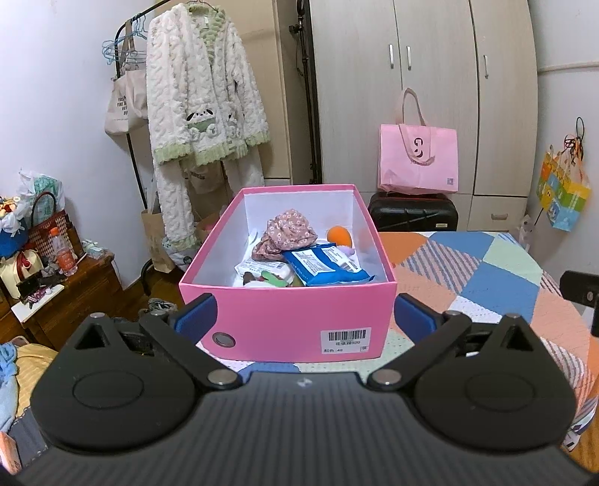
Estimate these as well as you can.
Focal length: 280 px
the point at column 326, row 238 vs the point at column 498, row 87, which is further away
the point at column 498, row 87
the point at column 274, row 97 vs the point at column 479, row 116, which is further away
the point at column 274, row 97
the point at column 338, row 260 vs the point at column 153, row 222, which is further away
the point at column 153, row 222
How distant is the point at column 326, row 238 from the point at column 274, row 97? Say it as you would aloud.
ninety-three centimetres
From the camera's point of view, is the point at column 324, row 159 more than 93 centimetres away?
yes
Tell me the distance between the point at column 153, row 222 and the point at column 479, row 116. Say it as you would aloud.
one hundred sixty centimetres
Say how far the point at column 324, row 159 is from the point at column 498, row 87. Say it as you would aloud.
eighty-seven centimetres
